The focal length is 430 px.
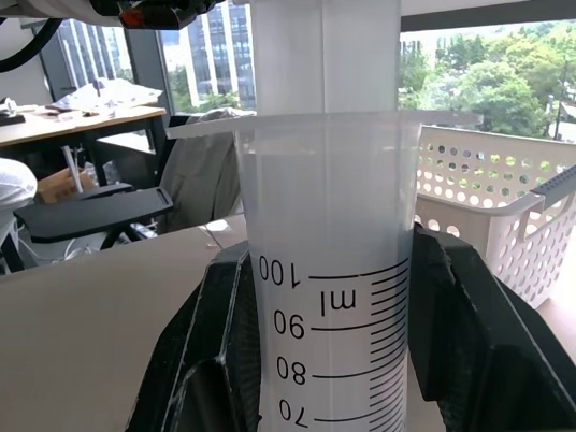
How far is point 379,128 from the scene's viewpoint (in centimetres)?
7.2

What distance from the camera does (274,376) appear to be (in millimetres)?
87

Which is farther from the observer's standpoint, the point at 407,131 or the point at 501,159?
the point at 501,159

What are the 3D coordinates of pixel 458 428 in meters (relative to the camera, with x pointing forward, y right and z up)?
(0.068, 0.028, -0.034)

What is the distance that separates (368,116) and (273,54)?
0.067ft

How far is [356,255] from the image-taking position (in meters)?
0.076

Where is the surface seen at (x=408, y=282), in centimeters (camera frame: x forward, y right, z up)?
(8.4, 2.4, -1.3)

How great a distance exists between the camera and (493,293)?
6.6 cm

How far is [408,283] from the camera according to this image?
0.084 meters

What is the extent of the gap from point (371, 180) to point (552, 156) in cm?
37.7

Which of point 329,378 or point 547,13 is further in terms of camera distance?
point 547,13

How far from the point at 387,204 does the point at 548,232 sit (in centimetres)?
30.2

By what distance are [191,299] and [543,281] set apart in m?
0.356

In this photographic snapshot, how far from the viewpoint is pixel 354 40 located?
0.239 ft

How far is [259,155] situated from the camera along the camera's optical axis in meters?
0.077

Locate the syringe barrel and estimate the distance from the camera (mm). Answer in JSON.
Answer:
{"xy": [329, 320], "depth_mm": 79}

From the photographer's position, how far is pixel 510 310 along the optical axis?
6.4 centimetres
